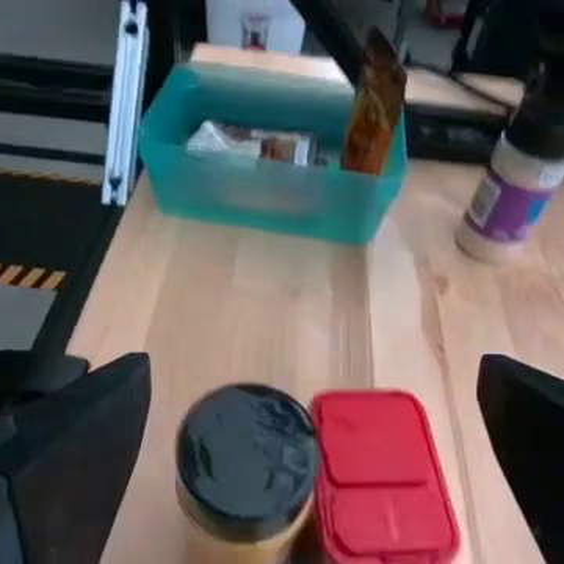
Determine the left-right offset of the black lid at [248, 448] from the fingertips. left 0.016 meters
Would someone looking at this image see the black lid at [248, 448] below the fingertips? yes
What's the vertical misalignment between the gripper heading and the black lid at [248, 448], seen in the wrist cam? down 0.044 meters
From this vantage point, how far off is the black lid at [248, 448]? 0.152 meters
